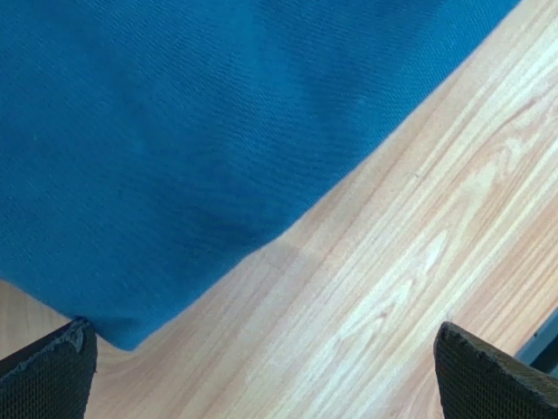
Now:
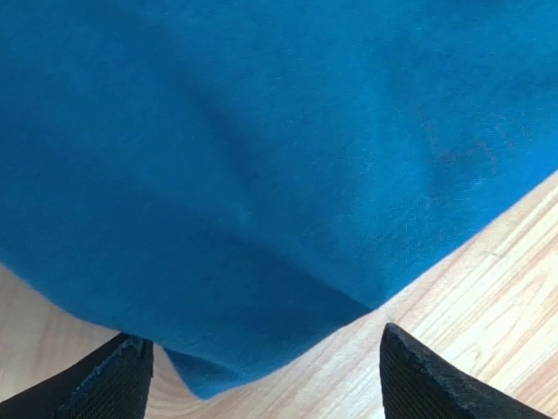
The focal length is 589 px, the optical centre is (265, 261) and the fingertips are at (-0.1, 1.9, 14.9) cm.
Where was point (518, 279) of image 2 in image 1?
[443, 201]
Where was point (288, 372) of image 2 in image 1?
[228, 309]
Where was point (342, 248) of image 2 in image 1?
[237, 175]
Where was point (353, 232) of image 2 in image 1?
[246, 158]
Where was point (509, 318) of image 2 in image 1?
[439, 242]
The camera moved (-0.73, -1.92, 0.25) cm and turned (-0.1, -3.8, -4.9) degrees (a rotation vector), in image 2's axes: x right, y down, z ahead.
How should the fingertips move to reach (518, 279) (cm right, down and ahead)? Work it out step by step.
Match in image 1: (443, 201)
Lens distortion: small
Corrected for the turn = (443, 201) rotated by (0.1, 3.8, 4.9) degrees = (491, 216)
Disparity in y = 216 - 279 = -63 px
Pixels from centre = 216 - 261 = -45 px
Depth = (focal length * move down - pixels from centre * move ahead) / disparity = (589 * (-1.92) - (-45) * 0.25) / (-63) = (-1130.88 - (-11.25)) / (-63) = -1119.63 / (-63) = 17.8 cm
Right of the camera = (x - centre x) * depth / focal length = (518 - 265) * 17.8 / 589 = 7.6 cm
Down from the camera = (y - centre y) * depth / focal length = (279 - 261) * 17.8 / 589 = 0.5 cm
From the fingertips = (right, down, depth) - fingertips = (7.6, 0.5, 17.8) - (-0.1, 1.9, 14.9) = (7.7, -1.4, 2.9) cm
Between the fingers? no
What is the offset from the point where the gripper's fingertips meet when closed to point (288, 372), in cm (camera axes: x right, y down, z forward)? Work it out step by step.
Match in image 1: (228, 309)
Lens distortion: small
Corrected for the turn = (228, 309) rotated by (0.1, 3.8, 4.9) degrees = (263, 306)
Disparity in y = 306 - 372 = -66 px
Pixels from centre = 306 - 261 = 45 px
Depth = (focal length * move down - pixels from centre * move ahead) / disparity = (589 * (-1.92) - 45 * 0.25) / (-66) = (-1130.88 - 11.25) / (-66) = -1142.13 / (-66) = 17.3 cm
Right of the camera = (x - centre x) * depth / focal length = (288 - 265) * 17.3 / 589 = 0.7 cm
Down from the camera = (y - centre y) * depth / focal length = (372 - 261) * 17.3 / 589 = 3.3 cm
From the fingertips = (right, down, depth) - fingertips = (0.7, 3.3, 17.3) - (-0.1, 1.9, 14.9) = (0.8, 1.4, 2.4) cm
Between the fingers? no
